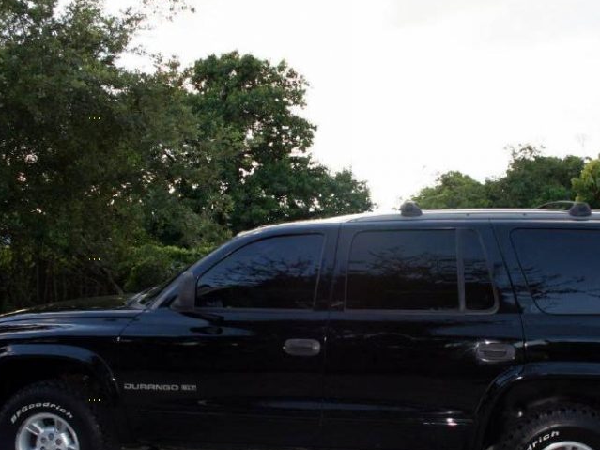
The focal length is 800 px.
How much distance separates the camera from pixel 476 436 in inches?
173

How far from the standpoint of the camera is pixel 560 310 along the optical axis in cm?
438

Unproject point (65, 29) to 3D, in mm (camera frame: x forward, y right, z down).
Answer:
(8188, -2323, -1933)

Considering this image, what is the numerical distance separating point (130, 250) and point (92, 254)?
908mm

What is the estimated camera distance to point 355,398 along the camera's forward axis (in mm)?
4535

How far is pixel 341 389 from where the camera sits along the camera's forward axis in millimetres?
4551

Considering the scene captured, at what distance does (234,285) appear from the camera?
15.9 ft

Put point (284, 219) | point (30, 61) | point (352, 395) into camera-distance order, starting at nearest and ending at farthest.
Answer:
point (352, 395)
point (30, 61)
point (284, 219)

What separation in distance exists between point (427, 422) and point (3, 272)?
10.2 meters

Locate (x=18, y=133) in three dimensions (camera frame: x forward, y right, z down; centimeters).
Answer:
(812, -278, -89)

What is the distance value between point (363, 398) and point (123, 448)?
6.65ft

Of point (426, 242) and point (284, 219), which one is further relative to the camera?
point (284, 219)

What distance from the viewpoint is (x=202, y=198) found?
10768mm

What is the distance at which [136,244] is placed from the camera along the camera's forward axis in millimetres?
11760

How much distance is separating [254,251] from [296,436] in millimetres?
1134

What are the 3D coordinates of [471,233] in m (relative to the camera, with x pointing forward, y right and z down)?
(4.62, 1.01, 0.05)

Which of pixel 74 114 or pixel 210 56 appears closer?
pixel 74 114

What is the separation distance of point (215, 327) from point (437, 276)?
4.42 feet

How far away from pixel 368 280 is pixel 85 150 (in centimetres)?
469

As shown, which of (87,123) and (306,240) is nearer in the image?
(306,240)

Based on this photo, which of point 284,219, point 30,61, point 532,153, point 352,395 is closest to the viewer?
point 352,395

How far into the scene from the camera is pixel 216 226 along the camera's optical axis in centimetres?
991

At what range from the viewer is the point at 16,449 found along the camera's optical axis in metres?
4.94
